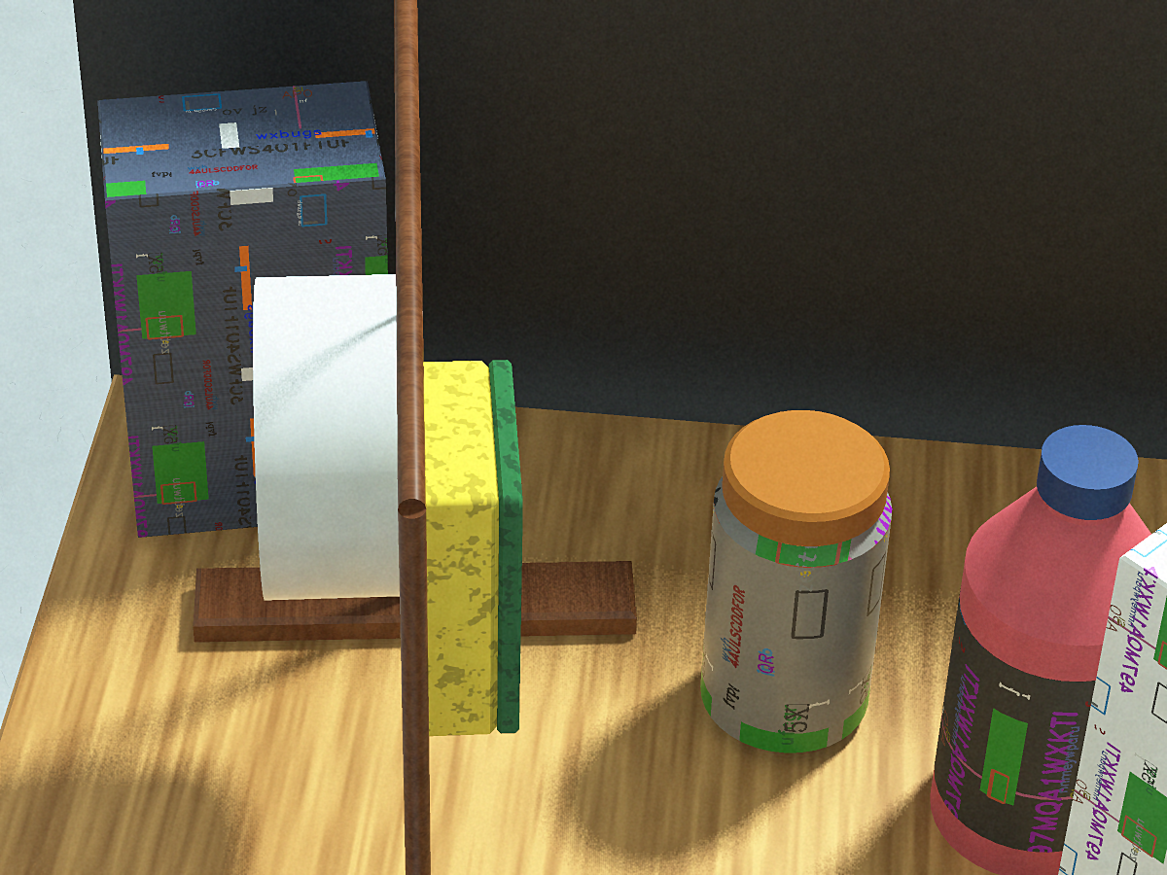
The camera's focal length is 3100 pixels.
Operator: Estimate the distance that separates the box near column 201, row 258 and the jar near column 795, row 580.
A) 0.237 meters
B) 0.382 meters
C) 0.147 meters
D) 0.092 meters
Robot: A
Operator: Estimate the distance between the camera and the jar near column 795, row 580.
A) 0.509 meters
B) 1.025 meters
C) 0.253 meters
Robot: B
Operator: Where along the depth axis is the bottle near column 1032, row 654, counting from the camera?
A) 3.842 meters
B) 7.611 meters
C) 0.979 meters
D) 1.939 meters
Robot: C
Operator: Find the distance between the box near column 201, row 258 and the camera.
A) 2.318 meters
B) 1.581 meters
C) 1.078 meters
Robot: C
